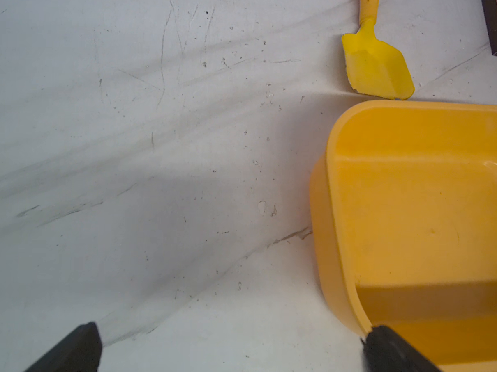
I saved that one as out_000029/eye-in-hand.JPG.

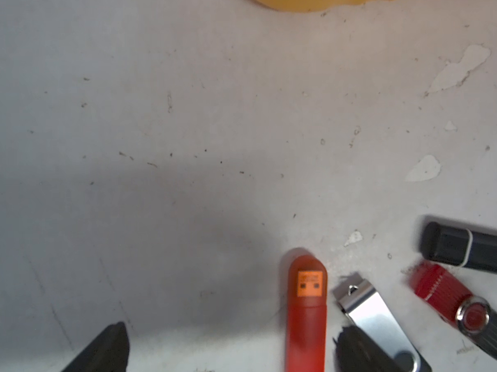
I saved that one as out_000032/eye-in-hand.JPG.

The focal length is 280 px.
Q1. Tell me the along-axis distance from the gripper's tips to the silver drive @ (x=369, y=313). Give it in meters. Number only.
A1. 0.027

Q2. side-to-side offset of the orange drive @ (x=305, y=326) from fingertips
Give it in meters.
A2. right: 0.029

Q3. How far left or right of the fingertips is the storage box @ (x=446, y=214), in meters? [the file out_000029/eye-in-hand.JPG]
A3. right: 0.191

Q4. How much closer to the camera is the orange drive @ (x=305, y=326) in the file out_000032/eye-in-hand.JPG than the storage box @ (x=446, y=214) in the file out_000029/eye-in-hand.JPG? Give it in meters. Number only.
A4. 0.131

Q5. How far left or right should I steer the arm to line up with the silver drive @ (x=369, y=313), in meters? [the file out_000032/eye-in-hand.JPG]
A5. right: 0.061

